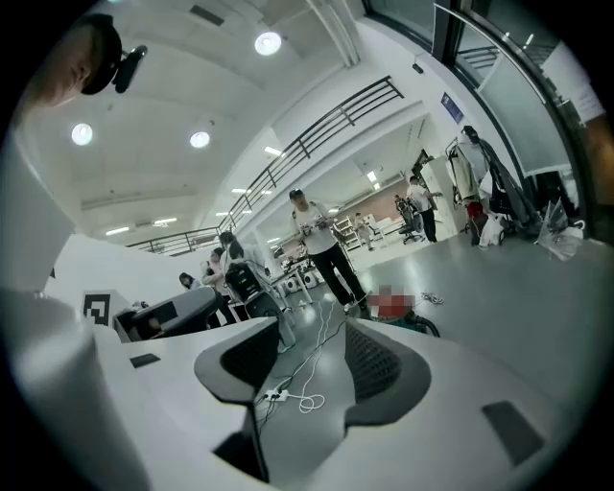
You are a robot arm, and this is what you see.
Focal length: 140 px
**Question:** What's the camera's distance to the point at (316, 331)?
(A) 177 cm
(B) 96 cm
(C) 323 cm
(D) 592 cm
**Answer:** (A)

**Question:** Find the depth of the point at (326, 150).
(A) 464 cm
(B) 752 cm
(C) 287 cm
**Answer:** (C)

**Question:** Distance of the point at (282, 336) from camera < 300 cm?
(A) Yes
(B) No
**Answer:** (A)

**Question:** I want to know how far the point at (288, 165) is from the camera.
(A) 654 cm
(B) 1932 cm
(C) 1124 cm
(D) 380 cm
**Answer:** (D)

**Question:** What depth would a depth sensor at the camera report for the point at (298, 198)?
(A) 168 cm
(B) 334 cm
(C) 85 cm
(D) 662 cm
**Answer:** (A)

